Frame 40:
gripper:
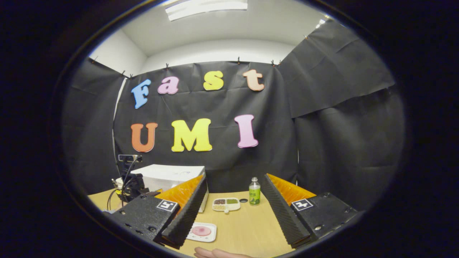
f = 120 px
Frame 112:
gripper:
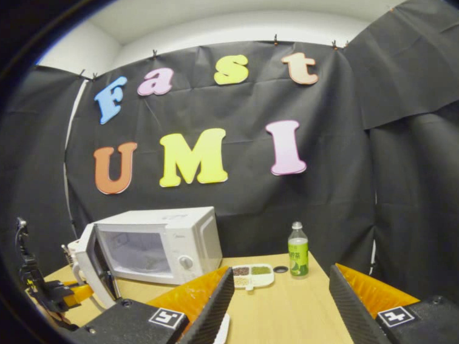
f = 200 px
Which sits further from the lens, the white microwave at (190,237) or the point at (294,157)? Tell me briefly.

My answer is the point at (294,157).

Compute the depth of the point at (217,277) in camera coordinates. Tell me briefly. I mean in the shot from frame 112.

Estimated at 0.120 metres.

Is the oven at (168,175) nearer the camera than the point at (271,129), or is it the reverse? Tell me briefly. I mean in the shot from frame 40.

I'd say the oven at (168,175).

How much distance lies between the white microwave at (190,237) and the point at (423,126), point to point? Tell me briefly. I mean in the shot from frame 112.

Around 0.912 metres.

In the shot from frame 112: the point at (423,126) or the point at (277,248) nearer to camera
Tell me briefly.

The point at (423,126), by the look of it.

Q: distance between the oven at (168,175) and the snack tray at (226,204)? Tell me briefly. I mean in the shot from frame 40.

About 0.385 metres, straight-line.

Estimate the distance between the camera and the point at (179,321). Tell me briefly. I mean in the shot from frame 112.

The camera is 0.060 metres from the point at (179,321).

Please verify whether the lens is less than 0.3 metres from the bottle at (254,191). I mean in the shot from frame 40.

nope

